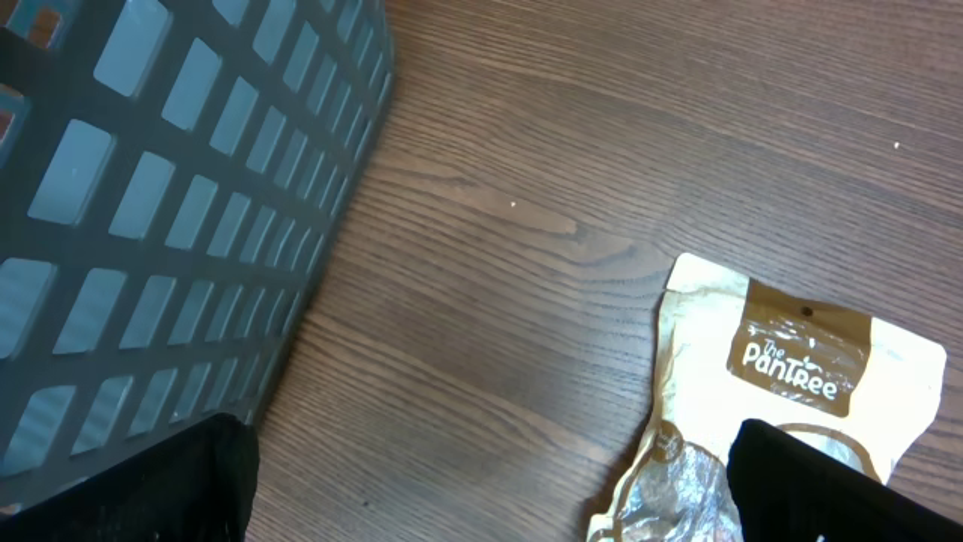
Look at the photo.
If this photo were rotated a quarter turn anticlockwise, which part would the grey lattice basket at x=191, y=107 end up in, bottom or top?
bottom
Would shoving the snack bag at x=777, y=359 leftward bring it closer to the middle of the picture?
yes
If the two vertical halves of the frame changed places, would the part of the snack bag at x=777, y=359 be found to the left of the centre line?
yes
